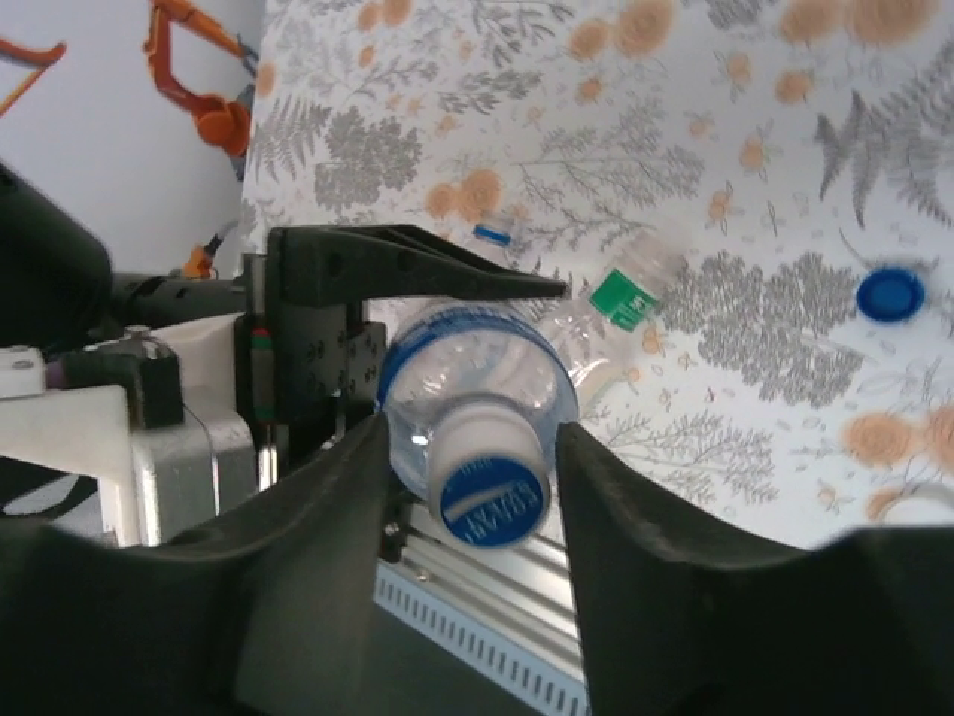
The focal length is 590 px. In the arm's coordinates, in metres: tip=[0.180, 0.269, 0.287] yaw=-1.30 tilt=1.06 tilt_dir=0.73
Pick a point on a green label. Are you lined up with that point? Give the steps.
Green label: pixel (623, 296)
Where the gripper would land if it went straight down: (473, 431)
Offset right in the picture ≈ -0.062 m, ignoring height (the point only appears right of the landing spot because of the viewpoint)
Offset up in the picture ≈ 0.064 m
Picture right, in the arm's axes = (cos(yaw), sin(yaw)) = (cos(-1.30), sin(-1.30)) = (0.267, -0.964)
Picture up, in the arm's axes = (-sin(yaw), cos(yaw)) = (0.964, 0.267)
Move = offset right × picture right + offset up × picture up = -0.062 × (0.267, -0.964) + 0.064 × (0.964, 0.267) = (0.045, 0.077) m
Goal = tip + move = (0.180, 0.269) + (0.045, 0.077) = (0.225, 0.346) m
Length of the move = √(0.045² + 0.077²) = 0.089 m
Lined up (within 0.02 m)? 0.089 ≥ 0.02, so no
